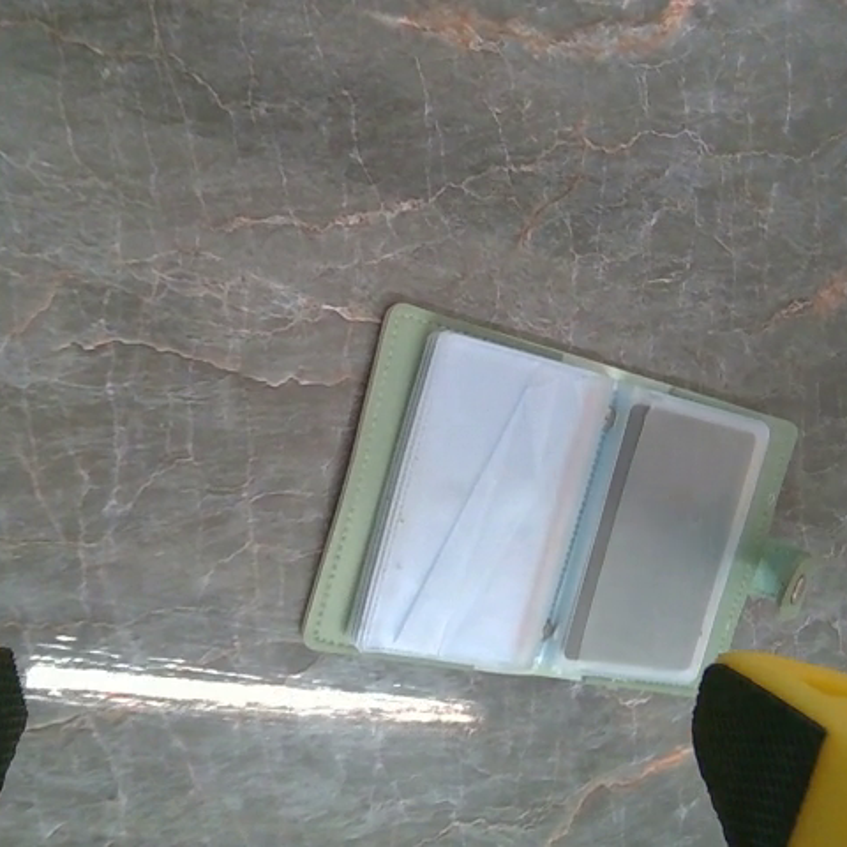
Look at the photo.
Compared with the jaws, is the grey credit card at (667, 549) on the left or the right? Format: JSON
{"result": "right"}
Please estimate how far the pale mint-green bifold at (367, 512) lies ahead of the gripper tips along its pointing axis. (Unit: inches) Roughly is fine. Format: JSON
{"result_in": 4}
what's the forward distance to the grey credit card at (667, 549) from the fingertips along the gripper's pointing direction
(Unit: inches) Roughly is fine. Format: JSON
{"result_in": 5}
